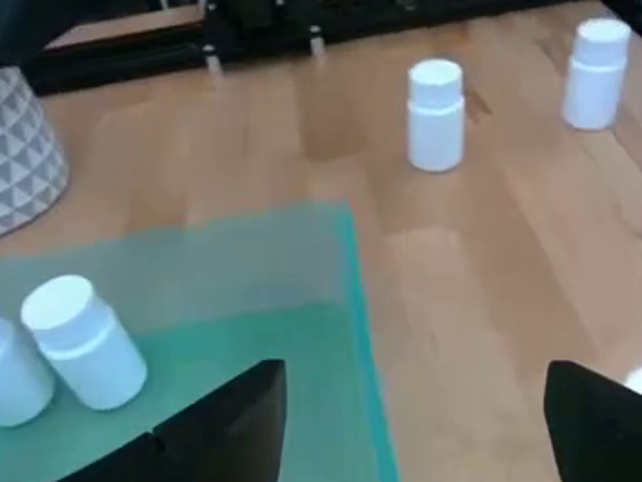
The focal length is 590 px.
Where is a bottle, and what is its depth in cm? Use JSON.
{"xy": [71, 322], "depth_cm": 28.0}
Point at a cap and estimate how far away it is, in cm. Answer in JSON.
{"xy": [435, 73], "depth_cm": 39.8}
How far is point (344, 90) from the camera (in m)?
0.54
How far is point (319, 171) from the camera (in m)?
0.46
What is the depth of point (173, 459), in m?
0.07
